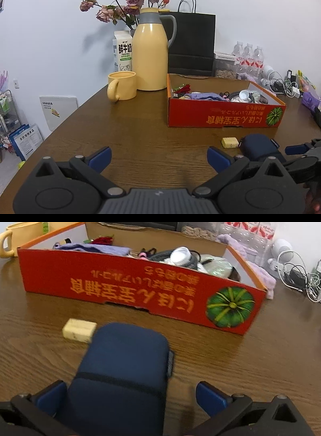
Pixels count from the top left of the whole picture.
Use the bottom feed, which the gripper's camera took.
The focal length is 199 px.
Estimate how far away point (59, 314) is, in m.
0.23
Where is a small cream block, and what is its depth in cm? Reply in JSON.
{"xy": [79, 330], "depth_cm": 19.8}
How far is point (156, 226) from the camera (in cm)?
50.6
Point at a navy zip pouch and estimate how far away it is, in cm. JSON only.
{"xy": [124, 373], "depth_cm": 13.1}
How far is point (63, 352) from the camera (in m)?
0.19
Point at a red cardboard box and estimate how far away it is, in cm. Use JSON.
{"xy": [140, 292], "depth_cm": 23.1}
